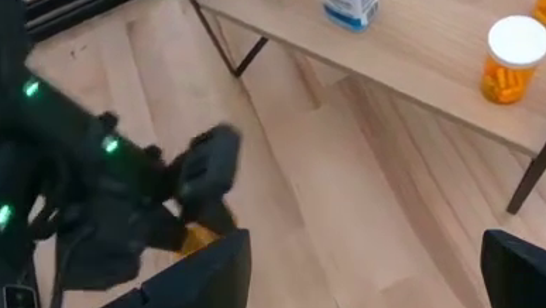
* **estimated depth of the point at column 198, row 283:** 8 cm.
* **d(the point at column 198, row 283, the point at column 199, row 181):** 24 cm.
* **the point at column 512, row 61 depth value:** 32 cm.
* **farther from camera (the point at column 199, row 181 vs the point at column 329, row 240):** The point at column 329, row 240.
* **the point at column 277, row 260 vs the point at column 168, row 226 closest:** The point at column 168, row 226.
